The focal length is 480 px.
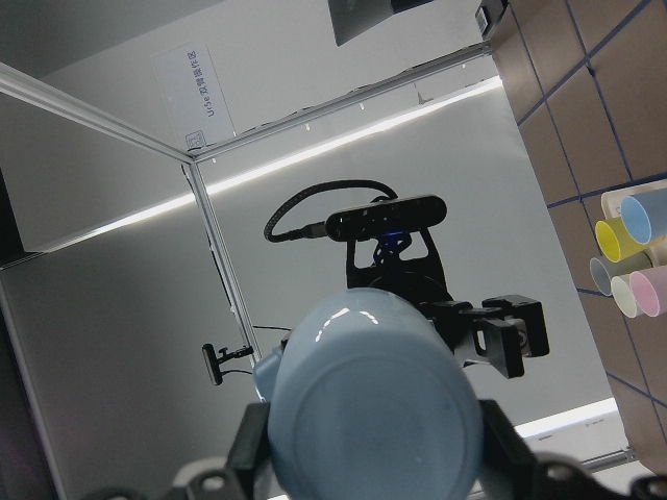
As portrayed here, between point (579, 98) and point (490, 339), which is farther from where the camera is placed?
point (579, 98)

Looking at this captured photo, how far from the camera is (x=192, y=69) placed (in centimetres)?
272.3

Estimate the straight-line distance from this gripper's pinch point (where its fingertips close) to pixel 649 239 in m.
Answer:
0.706

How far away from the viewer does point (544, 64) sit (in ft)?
3.426

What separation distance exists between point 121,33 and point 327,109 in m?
1.990

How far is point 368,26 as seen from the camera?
1263 millimetres

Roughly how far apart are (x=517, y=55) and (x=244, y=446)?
1255 millimetres

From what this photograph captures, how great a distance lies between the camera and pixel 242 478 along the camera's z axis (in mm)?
111

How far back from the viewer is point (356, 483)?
14.1cm

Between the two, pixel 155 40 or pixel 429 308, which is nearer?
pixel 429 308

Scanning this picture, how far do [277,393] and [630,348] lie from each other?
1.199m

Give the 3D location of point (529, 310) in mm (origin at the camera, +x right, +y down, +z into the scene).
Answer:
(97, 30, 242)

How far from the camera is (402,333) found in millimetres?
143

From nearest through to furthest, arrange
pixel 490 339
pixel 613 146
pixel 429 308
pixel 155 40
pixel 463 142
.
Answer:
pixel 490 339
pixel 429 308
pixel 613 146
pixel 463 142
pixel 155 40

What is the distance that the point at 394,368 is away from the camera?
0.139 meters

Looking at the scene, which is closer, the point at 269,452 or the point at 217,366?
the point at 269,452

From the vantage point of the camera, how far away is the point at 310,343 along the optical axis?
0.147m

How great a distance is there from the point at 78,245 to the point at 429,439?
2951 mm

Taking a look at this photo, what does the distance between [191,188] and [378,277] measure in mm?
1234

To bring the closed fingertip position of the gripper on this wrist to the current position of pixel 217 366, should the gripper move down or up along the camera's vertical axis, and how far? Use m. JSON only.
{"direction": "down", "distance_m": 0.276}

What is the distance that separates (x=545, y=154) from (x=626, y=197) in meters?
0.509

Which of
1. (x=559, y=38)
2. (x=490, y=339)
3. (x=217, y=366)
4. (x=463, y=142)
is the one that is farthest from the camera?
(x=463, y=142)

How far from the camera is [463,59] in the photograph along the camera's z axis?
136.9 centimetres

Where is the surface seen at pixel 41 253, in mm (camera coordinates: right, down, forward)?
(-1660, 20, 2725)

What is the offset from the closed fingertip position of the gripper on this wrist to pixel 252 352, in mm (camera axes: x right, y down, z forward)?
(-259, 249, 1287)

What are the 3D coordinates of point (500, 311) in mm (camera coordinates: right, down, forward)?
(84, 31, 246)

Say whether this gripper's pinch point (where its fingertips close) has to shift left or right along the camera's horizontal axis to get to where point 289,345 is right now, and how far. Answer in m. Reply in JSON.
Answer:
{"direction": "left", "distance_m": 0.027}
